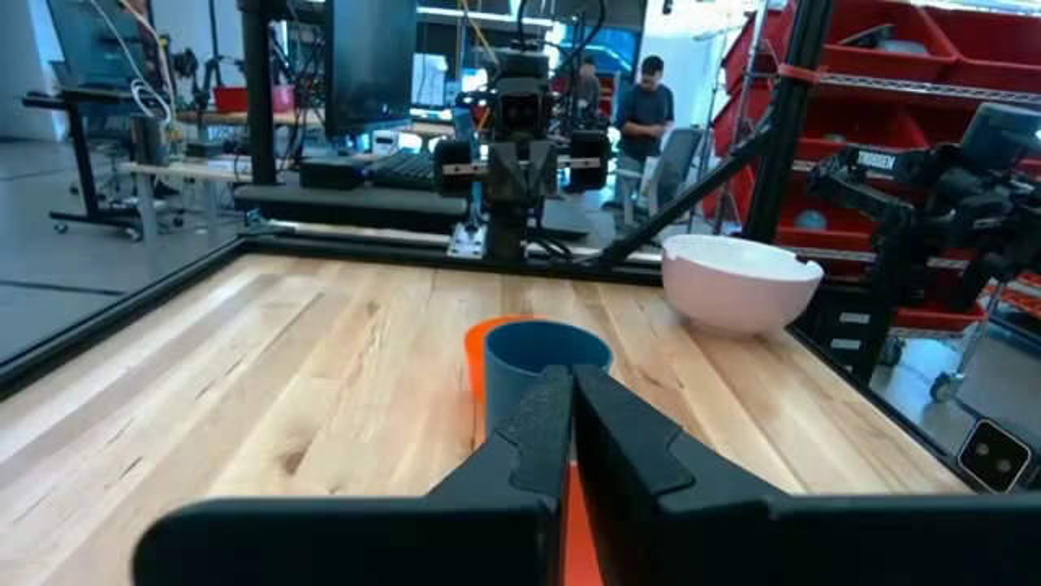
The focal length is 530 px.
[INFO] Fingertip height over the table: 192mm
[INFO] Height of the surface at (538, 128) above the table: 208mm
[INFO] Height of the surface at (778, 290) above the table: 74mm
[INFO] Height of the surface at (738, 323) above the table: 27mm
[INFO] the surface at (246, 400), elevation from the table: 0mm
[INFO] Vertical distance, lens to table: 250mm
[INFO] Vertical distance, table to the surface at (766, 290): 73mm
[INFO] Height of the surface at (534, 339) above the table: 90mm
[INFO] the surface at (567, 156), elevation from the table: 181mm
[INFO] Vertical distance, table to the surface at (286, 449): 0mm
